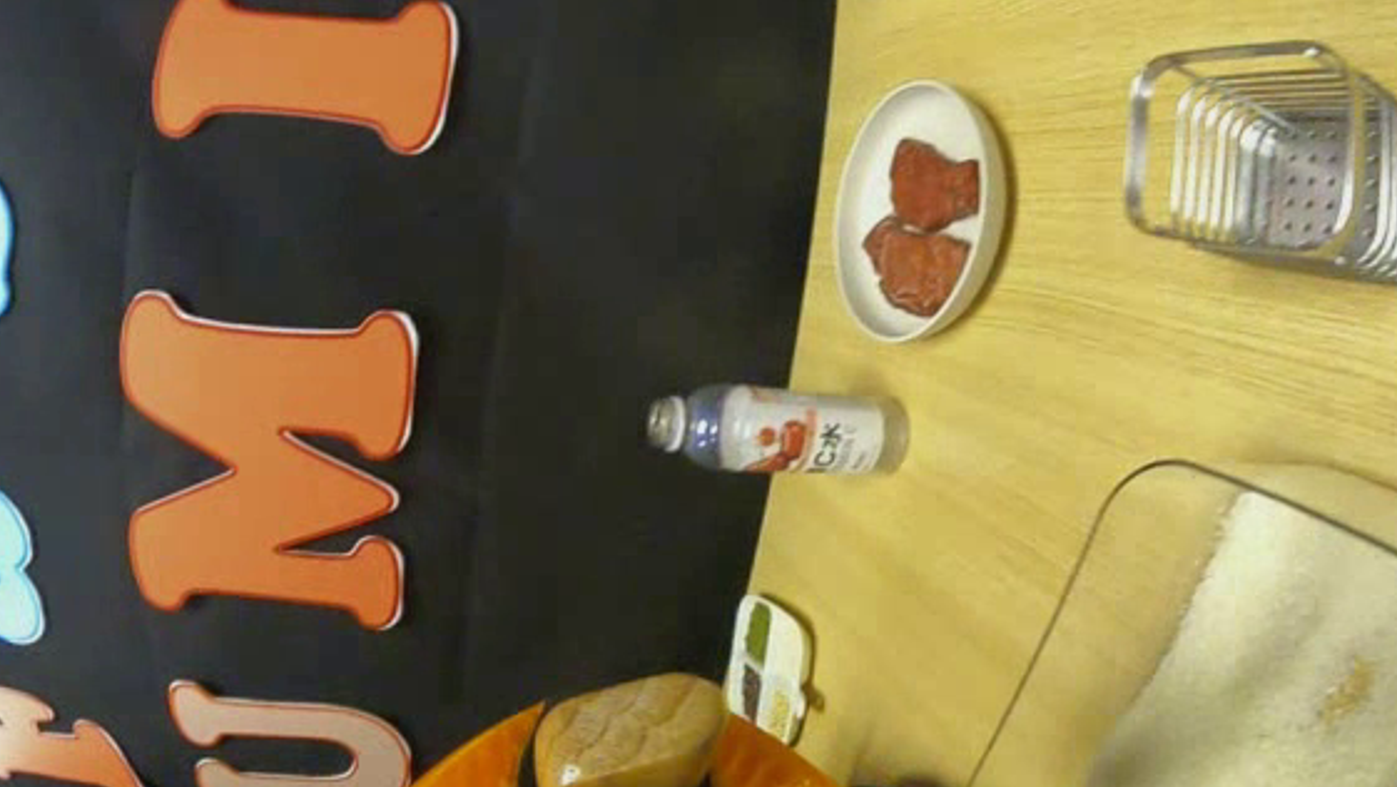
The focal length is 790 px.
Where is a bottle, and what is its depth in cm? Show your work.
Location: (735, 427)
Opposite edges: (646, 428), (905, 428)
Size in the image = 905 − 646 = 259 px
True size ≈ 19.2 cm
Distance = focal length × true size / size in the image = 790 × 19.2 / 259 = 58.6 cm
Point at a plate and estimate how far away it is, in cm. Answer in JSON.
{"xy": [925, 115], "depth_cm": 52.1}
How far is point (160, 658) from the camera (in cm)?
75.8
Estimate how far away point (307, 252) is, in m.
0.720
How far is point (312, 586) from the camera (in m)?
0.769
